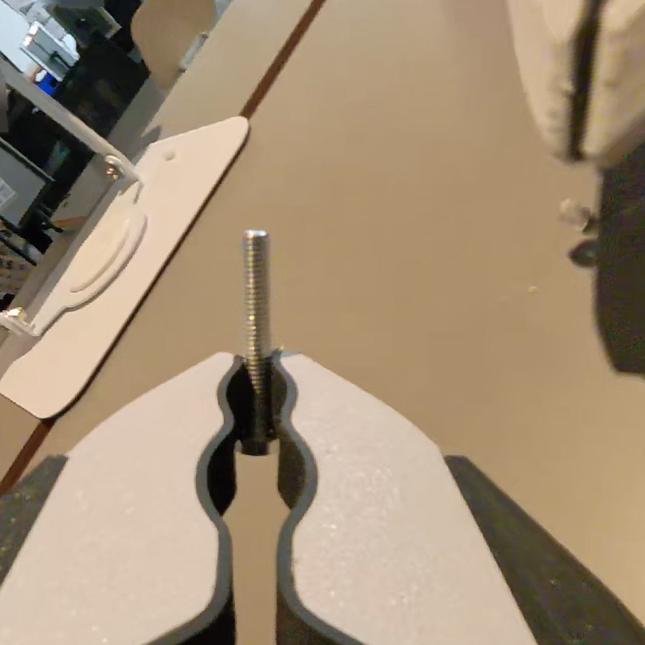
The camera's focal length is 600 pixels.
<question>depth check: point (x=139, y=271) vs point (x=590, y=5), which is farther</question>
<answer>point (x=139, y=271)</answer>
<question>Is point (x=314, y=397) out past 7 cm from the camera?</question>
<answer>yes</answer>
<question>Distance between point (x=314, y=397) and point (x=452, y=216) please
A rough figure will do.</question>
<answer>13 cm</answer>
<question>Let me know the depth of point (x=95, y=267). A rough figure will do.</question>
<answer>39 cm</answer>
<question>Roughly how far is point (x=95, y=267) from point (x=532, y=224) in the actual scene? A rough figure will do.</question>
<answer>28 cm</answer>
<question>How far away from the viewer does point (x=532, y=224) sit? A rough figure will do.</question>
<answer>20 cm</answer>
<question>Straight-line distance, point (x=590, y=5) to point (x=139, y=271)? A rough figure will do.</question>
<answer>29 cm</answer>
